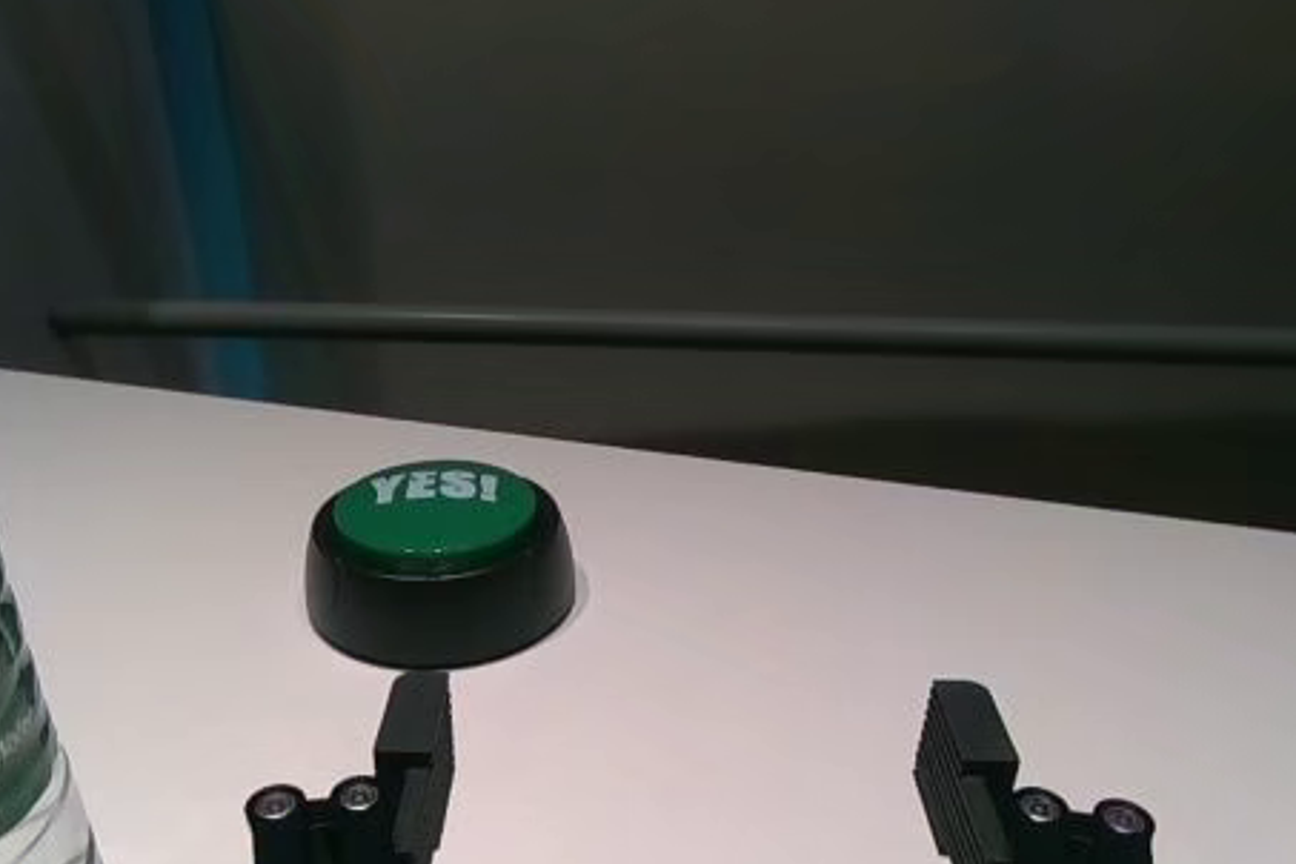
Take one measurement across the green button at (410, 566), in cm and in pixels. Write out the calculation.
Real size: about 8.3 cm
Opposite edges: (307, 566), (573, 566)
Apparent size = 573 - 307 = 266 px
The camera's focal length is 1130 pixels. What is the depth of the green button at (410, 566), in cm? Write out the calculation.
Distance = focal length * real size / apparent size = 1130 * 8.3 / 266 = 35.3 cm
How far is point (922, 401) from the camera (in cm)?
90.4
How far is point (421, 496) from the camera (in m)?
0.356
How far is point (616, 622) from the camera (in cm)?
37.2
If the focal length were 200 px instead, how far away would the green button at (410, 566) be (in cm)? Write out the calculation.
Distance = focal length * real size / apparent size = 200 * 8.3 / 266 = 6.2 cm
